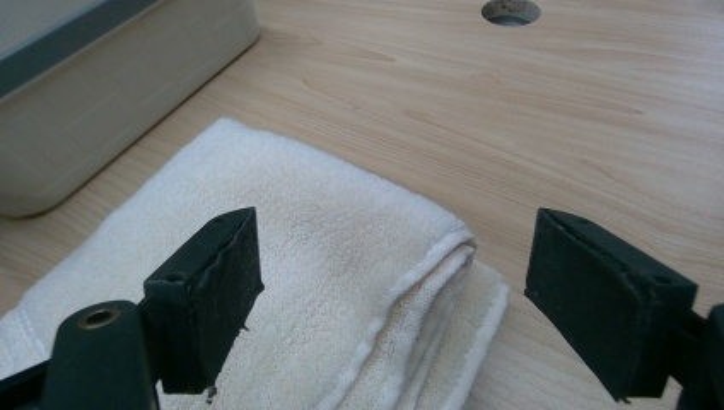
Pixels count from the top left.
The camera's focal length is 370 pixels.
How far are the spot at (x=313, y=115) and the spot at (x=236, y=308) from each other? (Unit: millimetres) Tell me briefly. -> Measured point to point, the spot at (x=313, y=115) and the spot at (x=236, y=308) are 207mm apart.
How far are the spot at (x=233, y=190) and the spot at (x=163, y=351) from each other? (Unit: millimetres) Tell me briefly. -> Measured point to point, the spot at (x=233, y=190) and the spot at (x=163, y=351) are 99mm apart.
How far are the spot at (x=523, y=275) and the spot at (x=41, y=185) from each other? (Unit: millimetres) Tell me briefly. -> Measured point to point, the spot at (x=523, y=275) and the spot at (x=41, y=185) are 283mm apart.
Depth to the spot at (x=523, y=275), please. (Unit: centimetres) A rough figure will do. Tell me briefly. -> The distance from the camera to the spot at (x=523, y=275) is 18cm.
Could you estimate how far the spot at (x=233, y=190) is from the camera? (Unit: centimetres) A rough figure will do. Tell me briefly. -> Looking through the camera, the spot at (x=233, y=190) is about 16cm away.
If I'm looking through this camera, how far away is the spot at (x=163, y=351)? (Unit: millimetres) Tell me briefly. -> The spot at (x=163, y=351) sits 65mm from the camera.
